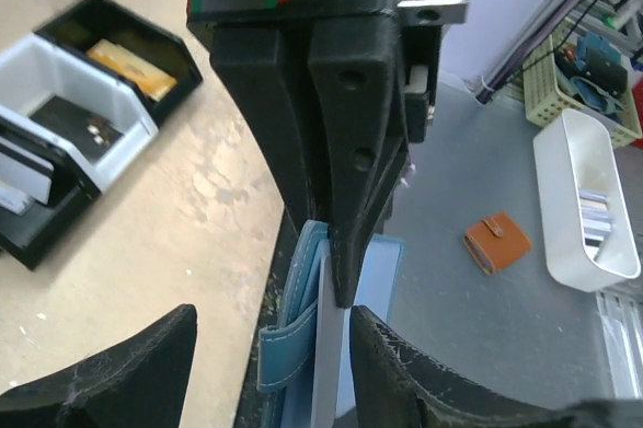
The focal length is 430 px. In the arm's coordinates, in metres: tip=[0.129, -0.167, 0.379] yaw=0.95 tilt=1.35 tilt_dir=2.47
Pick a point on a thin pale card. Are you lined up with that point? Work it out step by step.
Thin pale card: pixel (326, 400)
Spot straight below the gripper: (272, 319)
Error right in the image ≈ 0.033 m
Error up in the image ≈ -0.020 m
Image right, in the arm's axes = (cos(yaw), sin(yaw)) = (cos(0.95), sin(0.95)) = (0.582, 0.813)
Image up, in the arm's axes = (-sin(yaw), cos(yaw)) = (-0.813, 0.582)
Move = error right × image right + error up × image up = 0.033 × (0.582, 0.813) + (-0.020) × (-0.813, 0.582) = (0.035, 0.015) m
New position = tip + move = (0.129, -0.167) + (0.035, 0.015) = (0.164, -0.152) m
Length of the move = √(0.035² + 0.015²) = 0.038 m
Lined up (within 0.02 m)? 0.038 ≥ 0.02, so no
